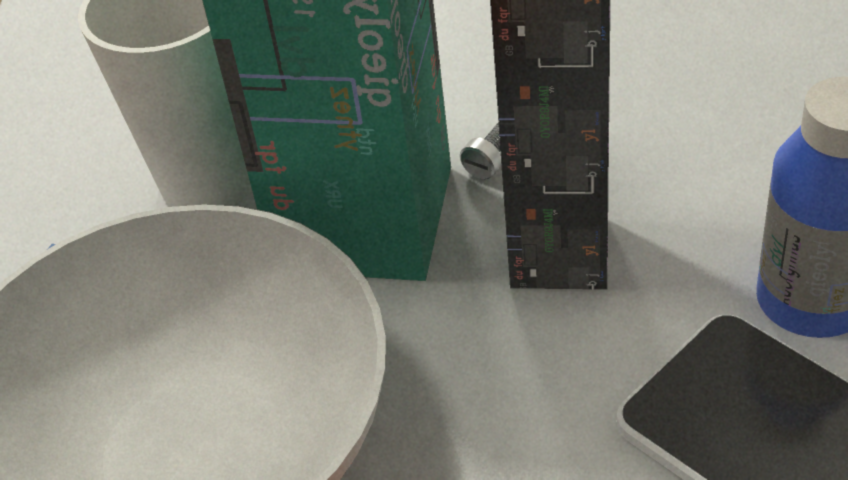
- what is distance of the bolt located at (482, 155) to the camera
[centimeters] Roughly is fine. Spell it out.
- Fifty-nine centimetres.
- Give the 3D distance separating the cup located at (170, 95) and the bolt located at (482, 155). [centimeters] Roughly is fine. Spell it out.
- Fourteen centimetres.
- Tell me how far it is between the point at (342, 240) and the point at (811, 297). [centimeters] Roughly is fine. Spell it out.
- Nineteen centimetres.
